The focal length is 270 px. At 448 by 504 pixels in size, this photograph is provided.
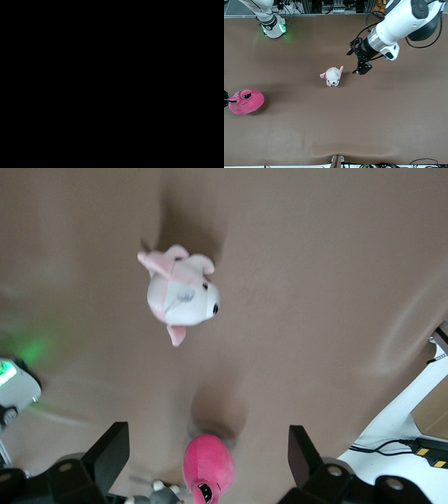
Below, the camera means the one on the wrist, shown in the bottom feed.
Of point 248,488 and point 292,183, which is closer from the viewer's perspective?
point 292,183

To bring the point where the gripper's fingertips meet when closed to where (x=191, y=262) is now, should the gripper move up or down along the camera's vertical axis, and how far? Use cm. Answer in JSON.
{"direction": "up", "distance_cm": 19.2}

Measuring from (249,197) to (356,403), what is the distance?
0.56 metres

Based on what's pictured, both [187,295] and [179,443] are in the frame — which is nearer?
[187,295]

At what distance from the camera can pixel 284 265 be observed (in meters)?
0.52

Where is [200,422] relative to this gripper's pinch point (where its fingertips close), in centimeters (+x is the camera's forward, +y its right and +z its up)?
(64.6, -6.5, -19.0)

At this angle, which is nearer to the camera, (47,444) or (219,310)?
(219,310)

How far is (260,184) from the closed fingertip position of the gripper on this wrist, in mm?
423

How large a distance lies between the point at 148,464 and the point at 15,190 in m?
0.89

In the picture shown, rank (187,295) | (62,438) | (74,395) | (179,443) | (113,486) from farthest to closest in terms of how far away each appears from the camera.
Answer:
(113,486) > (62,438) > (179,443) > (74,395) > (187,295)

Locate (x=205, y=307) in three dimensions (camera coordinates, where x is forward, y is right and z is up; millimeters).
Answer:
(415, -31, 48)

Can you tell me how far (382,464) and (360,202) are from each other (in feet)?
2.62

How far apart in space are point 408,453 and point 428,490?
256 mm

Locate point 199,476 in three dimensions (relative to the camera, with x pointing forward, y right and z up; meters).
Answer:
(0.680, -0.067, -0.346)

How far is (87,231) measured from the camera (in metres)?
0.51

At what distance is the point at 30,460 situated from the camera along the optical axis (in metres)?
1.06

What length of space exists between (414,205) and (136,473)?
45.28 inches

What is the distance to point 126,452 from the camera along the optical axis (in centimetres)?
14.9

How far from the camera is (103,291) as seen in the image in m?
0.59

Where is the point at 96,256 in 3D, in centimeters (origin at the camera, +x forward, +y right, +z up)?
(54.2, -26.1, 16.7)

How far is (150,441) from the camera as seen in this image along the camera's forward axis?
89.5cm

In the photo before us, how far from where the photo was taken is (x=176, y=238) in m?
0.51

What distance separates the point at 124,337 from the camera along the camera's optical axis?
655 mm

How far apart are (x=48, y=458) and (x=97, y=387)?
525 millimetres

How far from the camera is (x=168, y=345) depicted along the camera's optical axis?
654mm

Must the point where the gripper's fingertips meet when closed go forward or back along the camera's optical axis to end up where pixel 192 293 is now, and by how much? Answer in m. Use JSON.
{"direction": "forward", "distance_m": 0.235}

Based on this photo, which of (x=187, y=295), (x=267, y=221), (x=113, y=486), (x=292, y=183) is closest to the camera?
(x=187, y=295)
